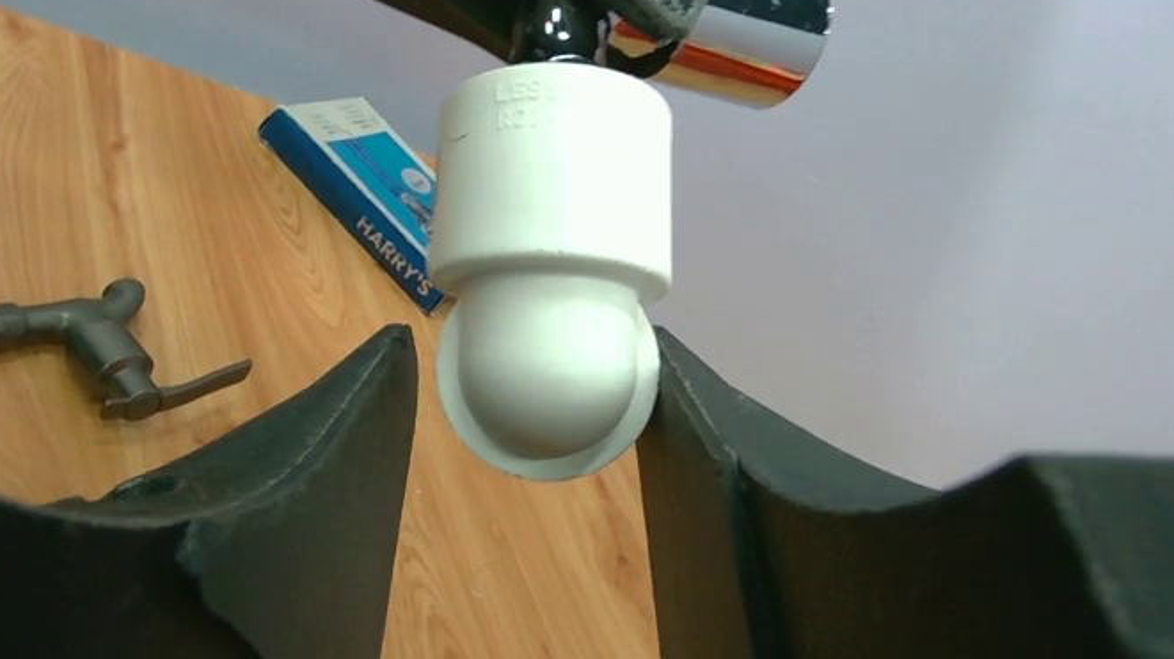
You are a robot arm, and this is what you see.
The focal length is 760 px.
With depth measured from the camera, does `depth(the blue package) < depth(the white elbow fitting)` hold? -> No
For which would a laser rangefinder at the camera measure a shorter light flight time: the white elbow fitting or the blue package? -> The white elbow fitting
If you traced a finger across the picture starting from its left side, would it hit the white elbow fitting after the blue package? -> Yes
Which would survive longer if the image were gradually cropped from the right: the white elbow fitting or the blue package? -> The blue package
